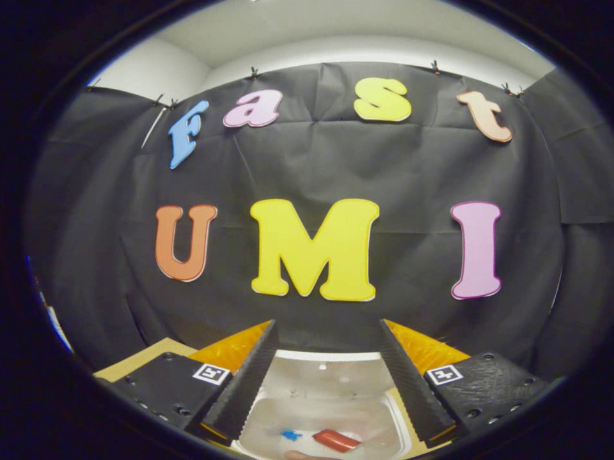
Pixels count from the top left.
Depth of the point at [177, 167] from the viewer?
0.667 m
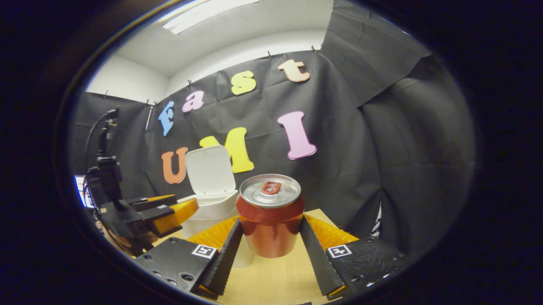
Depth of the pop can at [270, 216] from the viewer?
0.097 m
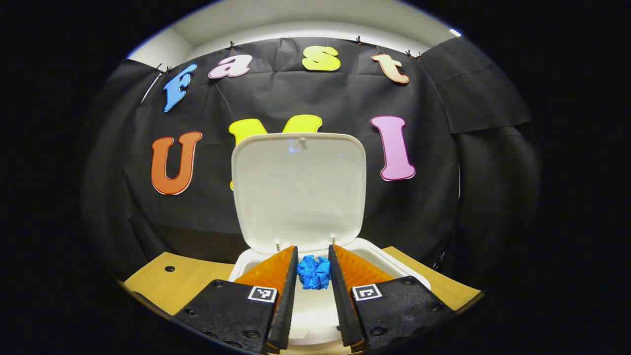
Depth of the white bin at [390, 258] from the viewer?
0.164 m
